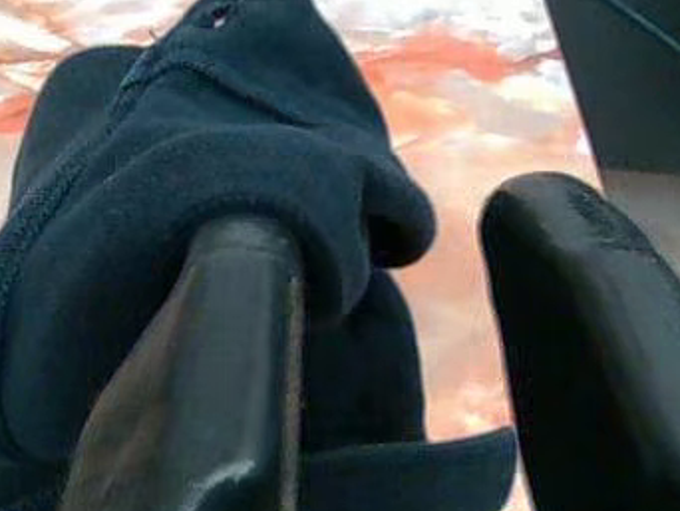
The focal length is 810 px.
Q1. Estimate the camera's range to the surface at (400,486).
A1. 5.9 inches

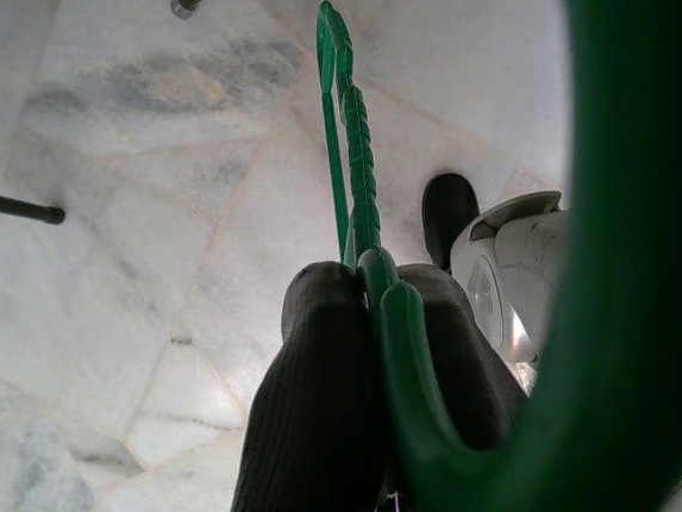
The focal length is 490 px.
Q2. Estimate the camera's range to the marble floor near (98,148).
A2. 26.0 inches

